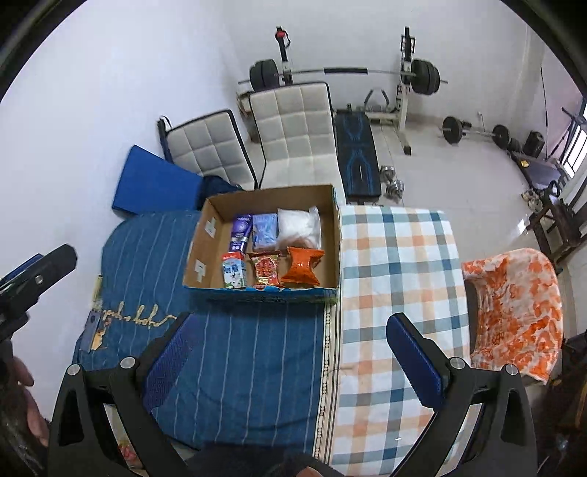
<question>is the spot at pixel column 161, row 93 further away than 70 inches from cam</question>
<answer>no</answer>
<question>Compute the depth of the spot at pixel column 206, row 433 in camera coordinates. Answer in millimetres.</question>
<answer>approx. 378 millimetres</answer>
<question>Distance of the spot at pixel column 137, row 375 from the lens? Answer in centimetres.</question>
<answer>approx. 5.9 centimetres</answer>
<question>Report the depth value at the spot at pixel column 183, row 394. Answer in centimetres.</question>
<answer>approx. 43.2 centimetres</answer>
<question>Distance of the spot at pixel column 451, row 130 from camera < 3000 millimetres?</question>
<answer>yes</answer>
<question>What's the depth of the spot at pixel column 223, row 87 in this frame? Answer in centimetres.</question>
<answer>approx. 141.8 centimetres</answer>
